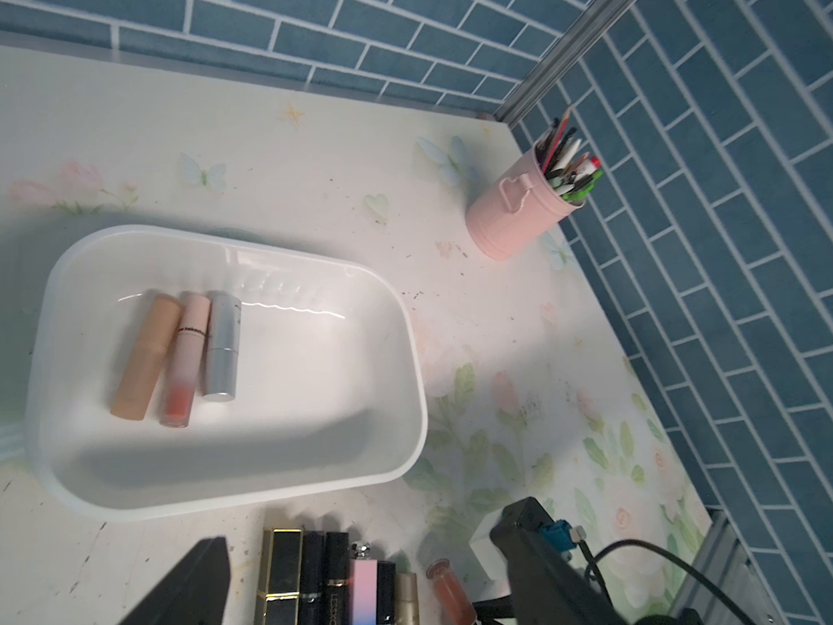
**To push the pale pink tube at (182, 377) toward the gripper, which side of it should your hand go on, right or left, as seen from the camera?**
Left

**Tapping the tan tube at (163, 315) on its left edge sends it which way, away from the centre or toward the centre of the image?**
Toward the centre

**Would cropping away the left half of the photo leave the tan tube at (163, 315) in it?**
No

